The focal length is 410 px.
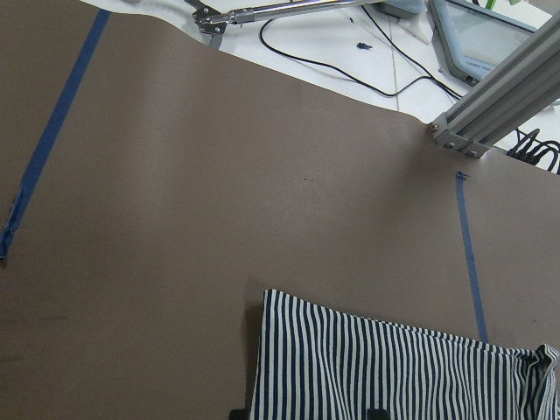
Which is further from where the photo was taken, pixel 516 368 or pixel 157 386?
pixel 516 368

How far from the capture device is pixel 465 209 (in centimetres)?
44.7

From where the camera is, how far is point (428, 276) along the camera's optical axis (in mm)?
386

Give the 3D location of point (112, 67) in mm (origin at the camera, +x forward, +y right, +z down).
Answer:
(354, -146, -126)

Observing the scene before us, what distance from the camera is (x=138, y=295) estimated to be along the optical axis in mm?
281

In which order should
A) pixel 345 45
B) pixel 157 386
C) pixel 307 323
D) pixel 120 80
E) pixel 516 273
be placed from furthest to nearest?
pixel 345 45 → pixel 516 273 → pixel 120 80 → pixel 307 323 → pixel 157 386

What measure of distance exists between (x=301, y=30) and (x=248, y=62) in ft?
0.891

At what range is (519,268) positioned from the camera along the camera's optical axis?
1.441 feet

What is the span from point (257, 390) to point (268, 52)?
1.551 feet

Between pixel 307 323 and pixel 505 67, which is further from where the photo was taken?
pixel 505 67

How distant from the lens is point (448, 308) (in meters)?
0.379

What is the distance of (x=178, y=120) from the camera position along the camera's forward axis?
356 mm

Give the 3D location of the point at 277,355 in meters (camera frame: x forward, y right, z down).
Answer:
(0.298, -0.002, 0.105)

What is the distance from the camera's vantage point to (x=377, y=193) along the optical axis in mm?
407

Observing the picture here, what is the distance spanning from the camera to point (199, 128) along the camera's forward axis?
1.183 feet

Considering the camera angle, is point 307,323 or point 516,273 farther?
point 516,273

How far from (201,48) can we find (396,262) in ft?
0.921

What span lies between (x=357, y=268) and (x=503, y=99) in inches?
9.01

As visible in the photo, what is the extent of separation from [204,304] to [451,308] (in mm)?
232

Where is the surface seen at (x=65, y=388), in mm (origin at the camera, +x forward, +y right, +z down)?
(243, -129, 106)

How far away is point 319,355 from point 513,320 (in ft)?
0.728

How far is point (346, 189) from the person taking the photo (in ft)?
1.293

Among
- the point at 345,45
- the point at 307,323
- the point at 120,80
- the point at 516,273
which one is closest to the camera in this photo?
the point at 307,323
